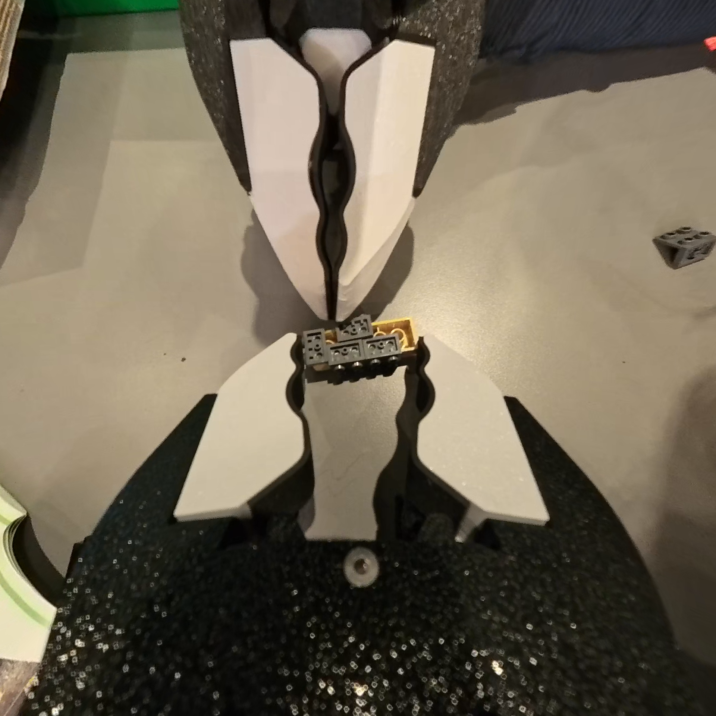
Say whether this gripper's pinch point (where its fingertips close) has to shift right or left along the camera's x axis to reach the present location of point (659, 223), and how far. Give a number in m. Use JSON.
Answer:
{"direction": "right", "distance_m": 0.154}

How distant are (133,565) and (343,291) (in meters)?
0.099

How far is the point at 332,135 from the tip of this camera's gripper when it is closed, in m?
0.099

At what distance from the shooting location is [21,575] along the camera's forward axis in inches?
4.45

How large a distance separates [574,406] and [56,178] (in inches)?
13.10

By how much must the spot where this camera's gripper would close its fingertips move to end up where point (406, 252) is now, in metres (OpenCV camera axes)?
(0.025, -0.048, 0.018)

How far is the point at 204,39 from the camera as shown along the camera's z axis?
0.092 meters

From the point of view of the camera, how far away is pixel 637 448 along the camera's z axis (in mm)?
126

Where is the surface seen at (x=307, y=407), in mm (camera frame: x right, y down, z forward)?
(-24, 23, 143)

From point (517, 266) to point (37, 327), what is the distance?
0.860 feet

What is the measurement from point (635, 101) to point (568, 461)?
0.235 meters

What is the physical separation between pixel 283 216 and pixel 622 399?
0.162 meters

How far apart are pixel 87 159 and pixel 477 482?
29.5 cm

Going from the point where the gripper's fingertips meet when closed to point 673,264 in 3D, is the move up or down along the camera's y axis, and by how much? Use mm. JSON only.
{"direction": "up", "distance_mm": 37}

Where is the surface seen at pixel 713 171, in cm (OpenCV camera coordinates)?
(19.0, -9.9, 16.0)

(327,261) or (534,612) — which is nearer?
(534,612)

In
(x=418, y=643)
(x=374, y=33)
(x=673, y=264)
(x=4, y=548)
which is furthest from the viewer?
(x=673, y=264)

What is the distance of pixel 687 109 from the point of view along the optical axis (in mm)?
173

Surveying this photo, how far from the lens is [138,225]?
182mm

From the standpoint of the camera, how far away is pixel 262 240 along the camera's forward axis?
0.172m

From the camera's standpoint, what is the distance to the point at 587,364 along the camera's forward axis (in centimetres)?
13.8

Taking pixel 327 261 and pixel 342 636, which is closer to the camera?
pixel 342 636

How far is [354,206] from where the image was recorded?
0.109 meters

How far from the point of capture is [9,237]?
0.187 metres

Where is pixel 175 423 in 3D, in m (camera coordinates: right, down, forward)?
(-0.088, 0.032, 0.145)

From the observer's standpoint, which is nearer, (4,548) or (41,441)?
(4,548)

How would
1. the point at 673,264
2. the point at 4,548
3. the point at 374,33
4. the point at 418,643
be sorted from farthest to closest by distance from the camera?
1. the point at 673,264
2. the point at 4,548
3. the point at 374,33
4. the point at 418,643
